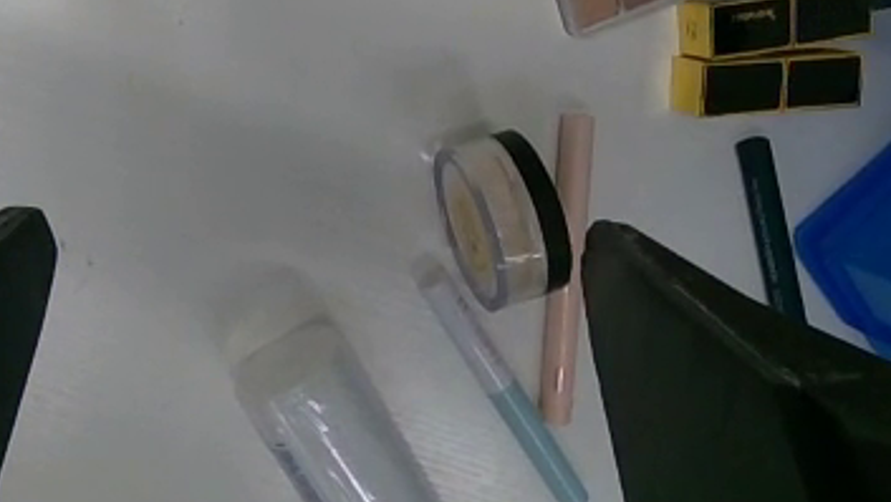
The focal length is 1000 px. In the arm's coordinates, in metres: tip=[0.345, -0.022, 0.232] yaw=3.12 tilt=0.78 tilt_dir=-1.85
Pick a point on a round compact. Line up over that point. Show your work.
Round compact: pixel (493, 185)
Spot straight below the gripper: (186, 88)
Error right in the picture ≈ 0.100 m
Error up in the picture ≈ -0.031 m
Picture right, in the arm's axes = (cos(yaw), sin(yaw)) = (cos(3.12), sin(3.12)) = (-1.000, 0.022)
Picture up, in the arm's axes = (-sin(yaw), cos(yaw)) = (-0.022, -1.000)
Move = error right × picture right + error up × picture up = 0.100 × (-1.000, 0.022) + (-0.031) × (-0.022, -1.000) = (-0.099, 0.033) m
New position = tip + move = (0.345, -0.022) + (-0.099, 0.033) = (0.246, 0.011) m
Length of the move = √((-0.099)² + 0.033²) = 0.104 m
Lined up before moving (within 0.02 m)? 0.104 ≥ 0.02, so no
